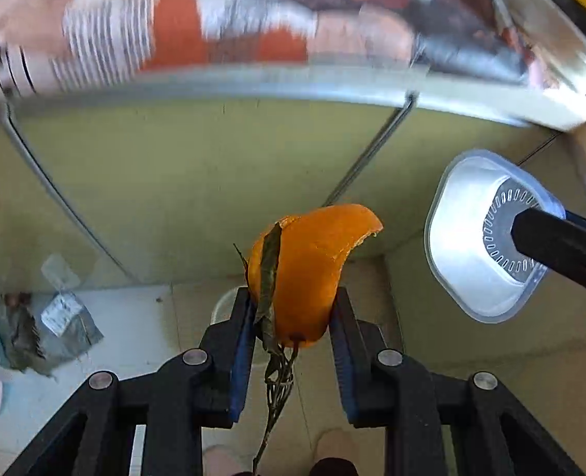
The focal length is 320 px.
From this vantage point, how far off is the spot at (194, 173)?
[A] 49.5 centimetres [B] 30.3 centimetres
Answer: [B]
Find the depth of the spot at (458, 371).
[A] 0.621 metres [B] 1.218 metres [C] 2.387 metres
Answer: [A]
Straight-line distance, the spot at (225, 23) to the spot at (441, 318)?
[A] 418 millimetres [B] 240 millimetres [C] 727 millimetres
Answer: [C]
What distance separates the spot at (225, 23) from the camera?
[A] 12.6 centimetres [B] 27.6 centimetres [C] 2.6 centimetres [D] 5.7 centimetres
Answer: [A]
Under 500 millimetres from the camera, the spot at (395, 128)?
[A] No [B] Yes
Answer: [B]
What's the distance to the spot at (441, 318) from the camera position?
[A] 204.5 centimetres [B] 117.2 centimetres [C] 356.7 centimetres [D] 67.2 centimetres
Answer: [D]
